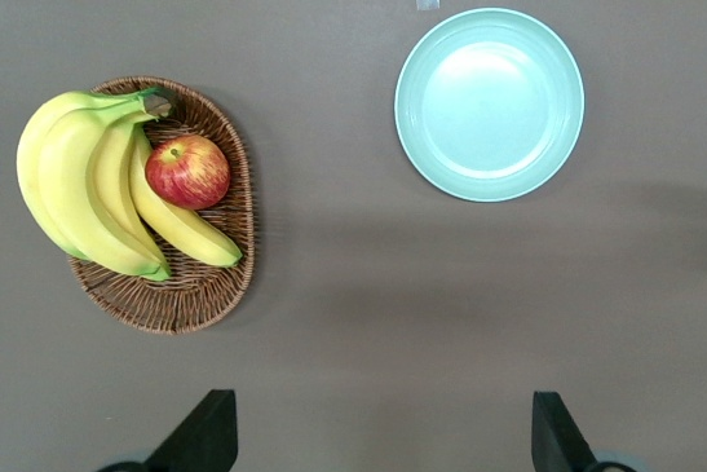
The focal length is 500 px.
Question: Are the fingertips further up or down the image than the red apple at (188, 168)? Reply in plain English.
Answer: The fingertips are further down in the image.

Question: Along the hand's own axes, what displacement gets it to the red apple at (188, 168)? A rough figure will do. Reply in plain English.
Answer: Approximately 8 in to the left, 3 in up and 13 in forward.

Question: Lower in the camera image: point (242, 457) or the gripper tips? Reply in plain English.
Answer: Point (242, 457) is lower in the camera image.

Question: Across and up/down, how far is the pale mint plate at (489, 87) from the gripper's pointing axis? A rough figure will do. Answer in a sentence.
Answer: The sideways and vertical offset from the gripper's axis to the pale mint plate at (489, 87) is 3 in to the right and 6 in up.

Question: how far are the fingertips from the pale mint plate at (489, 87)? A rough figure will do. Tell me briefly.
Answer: 17 in from the fingertips.

